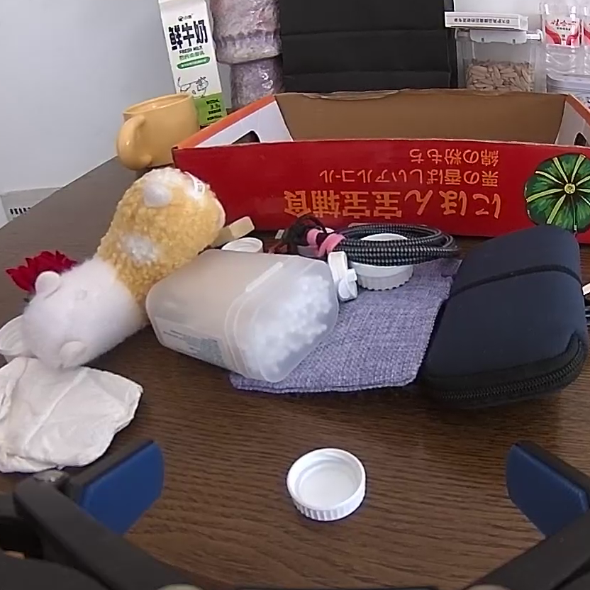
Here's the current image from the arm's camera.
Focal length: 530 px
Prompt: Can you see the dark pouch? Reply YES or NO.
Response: YES

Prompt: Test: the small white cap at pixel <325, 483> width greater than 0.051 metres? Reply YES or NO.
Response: NO

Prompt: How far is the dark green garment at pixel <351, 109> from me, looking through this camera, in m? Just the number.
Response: Can't see any dark green garment

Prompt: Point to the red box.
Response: <399, 188>

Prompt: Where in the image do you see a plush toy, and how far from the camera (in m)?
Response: <122, 276>, 0.275 metres

